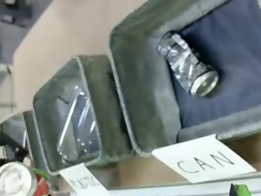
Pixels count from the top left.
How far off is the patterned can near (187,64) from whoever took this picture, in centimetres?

46.9 cm.

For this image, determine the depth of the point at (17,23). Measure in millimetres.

3396 mm.

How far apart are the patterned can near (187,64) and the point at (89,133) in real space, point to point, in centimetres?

37.9 cm.

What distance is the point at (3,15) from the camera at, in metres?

3.408 m.

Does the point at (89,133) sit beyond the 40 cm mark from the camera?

Yes.

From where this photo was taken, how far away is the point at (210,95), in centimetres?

48.2 cm.

